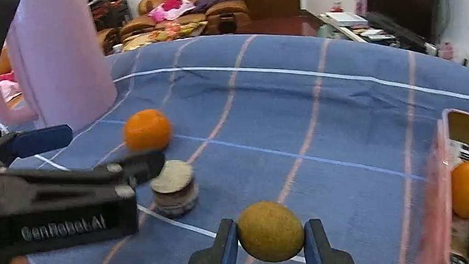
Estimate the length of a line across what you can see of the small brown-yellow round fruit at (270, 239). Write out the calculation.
Real size: about 2.5 cm
Endpoints: (270, 201), (270, 261)
Apparent size = 261 - 201 = 60 px
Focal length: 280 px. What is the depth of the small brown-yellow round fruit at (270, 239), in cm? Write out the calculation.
Distance from the camera = focal length * real size / apparent size = 280 * 2.5 / 60 = 11.7 cm
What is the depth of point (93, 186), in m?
0.11
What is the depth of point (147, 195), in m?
0.21
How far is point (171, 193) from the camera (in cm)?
17.7
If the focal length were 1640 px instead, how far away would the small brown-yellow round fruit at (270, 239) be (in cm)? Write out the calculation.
Distance from the camera = focal length * real size / apparent size = 1640 * 2.5 / 60 = 68.3 cm
